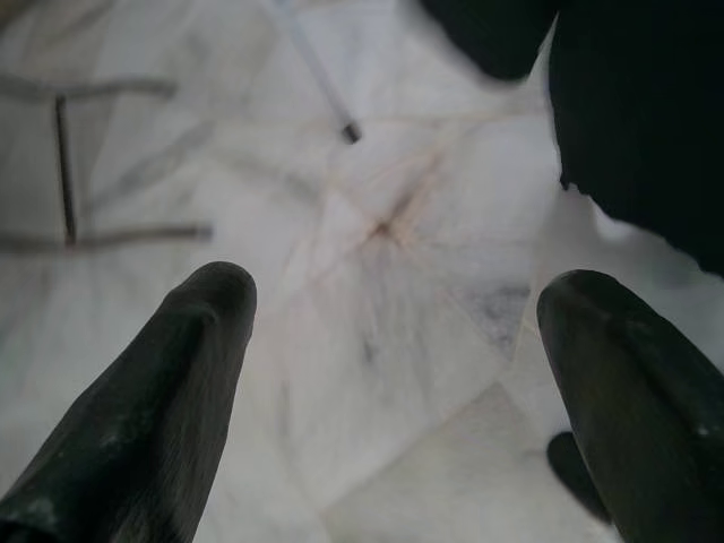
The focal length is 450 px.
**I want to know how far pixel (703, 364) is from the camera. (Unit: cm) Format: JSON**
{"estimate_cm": 6.5}

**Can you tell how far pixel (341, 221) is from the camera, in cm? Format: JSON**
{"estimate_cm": 79.4}

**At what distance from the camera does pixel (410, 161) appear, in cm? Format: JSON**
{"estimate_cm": 78.7}

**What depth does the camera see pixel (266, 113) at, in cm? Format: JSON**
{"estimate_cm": 90.3}

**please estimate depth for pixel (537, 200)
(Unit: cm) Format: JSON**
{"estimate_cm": 69.9}

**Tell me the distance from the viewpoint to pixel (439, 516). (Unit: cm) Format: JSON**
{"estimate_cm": 62.0}

